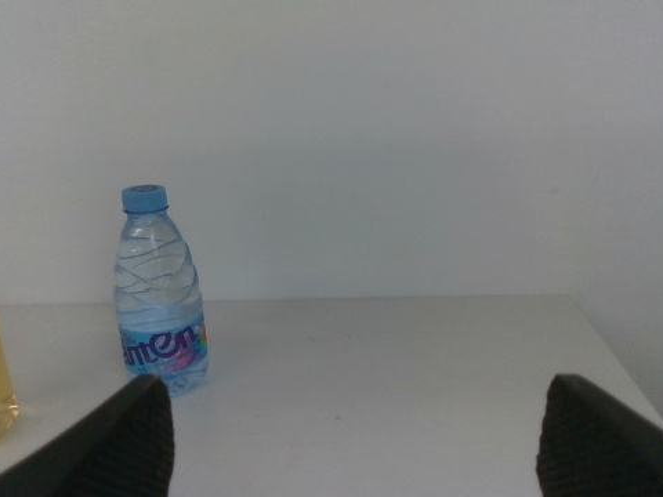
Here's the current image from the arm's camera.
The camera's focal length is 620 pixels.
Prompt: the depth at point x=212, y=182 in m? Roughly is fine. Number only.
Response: 0.63

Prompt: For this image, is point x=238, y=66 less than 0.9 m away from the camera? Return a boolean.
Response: True

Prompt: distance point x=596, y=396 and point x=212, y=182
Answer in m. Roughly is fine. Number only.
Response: 0.56

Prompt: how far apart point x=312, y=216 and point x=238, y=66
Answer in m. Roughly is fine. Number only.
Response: 0.16

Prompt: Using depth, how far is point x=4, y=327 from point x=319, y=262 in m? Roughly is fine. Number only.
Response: 0.32

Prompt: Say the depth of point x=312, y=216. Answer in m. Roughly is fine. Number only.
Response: 0.63

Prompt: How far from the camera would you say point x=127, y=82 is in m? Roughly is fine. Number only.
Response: 0.59

